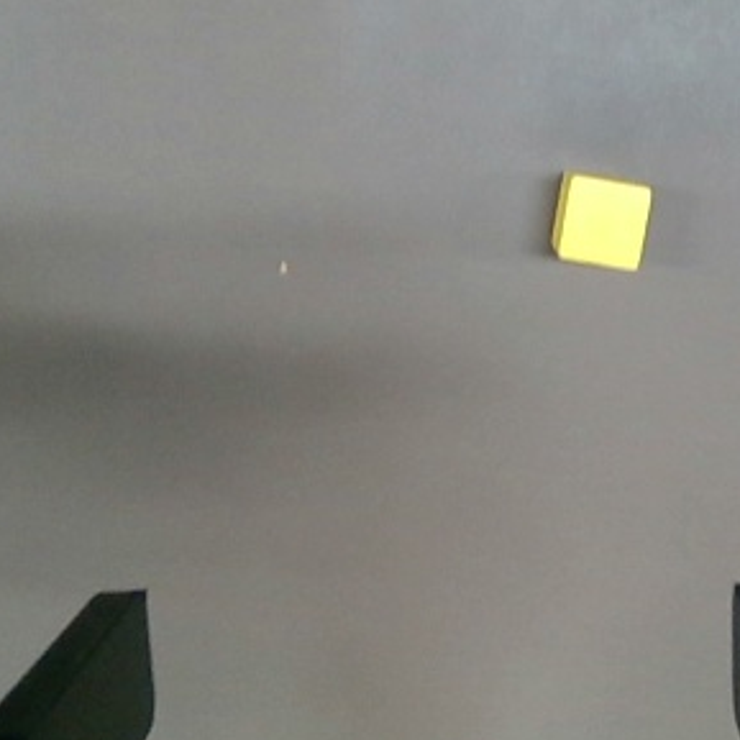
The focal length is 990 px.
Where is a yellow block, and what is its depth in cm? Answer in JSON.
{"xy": [600, 221], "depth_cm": 59.2}
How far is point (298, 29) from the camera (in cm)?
61.4
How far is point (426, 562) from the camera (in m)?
0.665
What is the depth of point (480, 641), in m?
0.674
